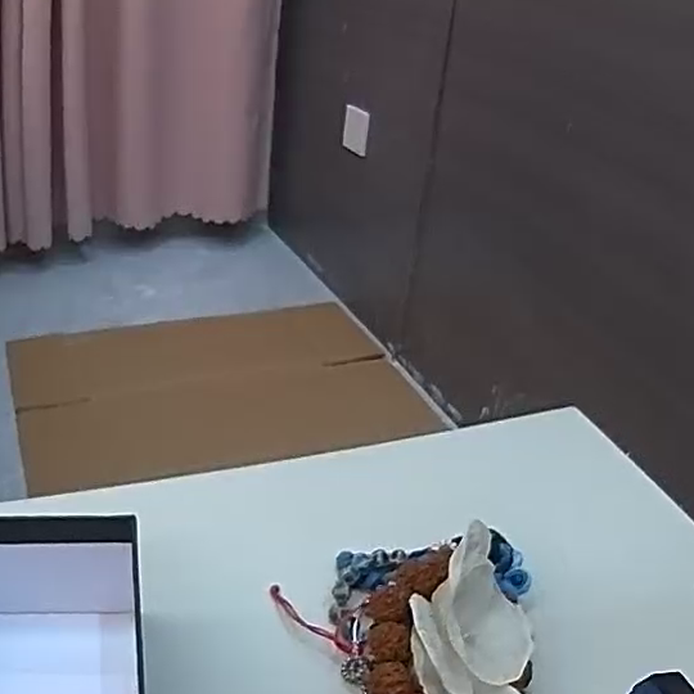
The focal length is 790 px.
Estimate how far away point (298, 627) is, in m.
0.358
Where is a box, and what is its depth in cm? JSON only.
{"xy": [17, 608], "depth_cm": 34.0}
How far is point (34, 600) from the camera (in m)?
0.339
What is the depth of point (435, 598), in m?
0.317
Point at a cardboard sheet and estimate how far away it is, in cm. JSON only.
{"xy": [125, 405], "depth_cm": 126.7}
